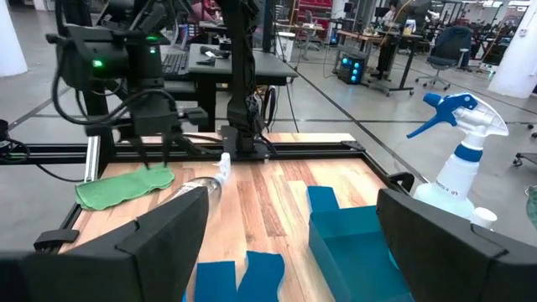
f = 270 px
For the jaws to reach the blue sponge at x=263, y=276, they need to travel 0.02 m to the left, 0.30 m down and 0.25 m forward.
Out of the spray bottle at x=463, y=110 and the blue tray at x=364, y=278, the TCP is closer to the spray bottle.
